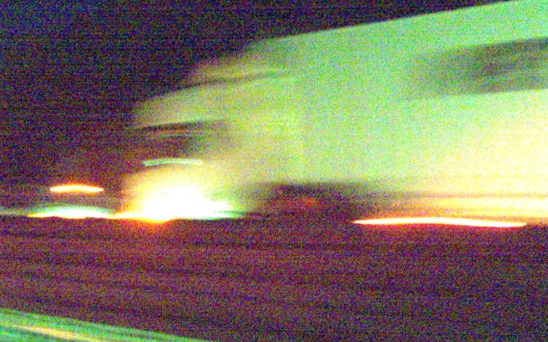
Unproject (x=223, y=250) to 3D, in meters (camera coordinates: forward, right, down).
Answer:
(4.32, -0.32, 0.49)

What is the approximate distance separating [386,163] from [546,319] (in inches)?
316

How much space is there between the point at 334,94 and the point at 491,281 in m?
8.40

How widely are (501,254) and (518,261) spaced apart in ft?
0.32

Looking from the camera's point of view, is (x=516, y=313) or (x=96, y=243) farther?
(x=96, y=243)

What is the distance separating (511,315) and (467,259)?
0.32 metres

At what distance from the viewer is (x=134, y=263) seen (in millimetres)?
4743

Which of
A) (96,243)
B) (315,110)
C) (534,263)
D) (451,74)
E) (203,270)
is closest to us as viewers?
(534,263)

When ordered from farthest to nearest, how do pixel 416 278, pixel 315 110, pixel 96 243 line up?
pixel 315 110
pixel 96 243
pixel 416 278

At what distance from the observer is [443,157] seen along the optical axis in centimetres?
1107

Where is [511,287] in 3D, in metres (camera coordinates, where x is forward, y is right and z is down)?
(3.63, 1.13, 0.56)

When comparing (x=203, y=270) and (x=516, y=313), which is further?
(x=203, y=270)

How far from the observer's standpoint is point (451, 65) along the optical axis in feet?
36.1

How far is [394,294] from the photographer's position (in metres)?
3.82

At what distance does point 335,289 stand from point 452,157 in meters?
7.45

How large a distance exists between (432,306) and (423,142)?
7.68 m

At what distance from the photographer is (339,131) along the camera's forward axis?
11856mm

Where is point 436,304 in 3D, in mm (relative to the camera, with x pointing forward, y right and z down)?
(3742, 809, 672)

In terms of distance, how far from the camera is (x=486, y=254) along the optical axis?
11.8 ft

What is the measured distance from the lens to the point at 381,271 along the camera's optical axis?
12.8 feet

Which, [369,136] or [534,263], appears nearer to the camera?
[534,263]

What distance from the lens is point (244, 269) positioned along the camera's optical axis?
4352mm

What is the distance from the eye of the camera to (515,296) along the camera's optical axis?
3.51 metres
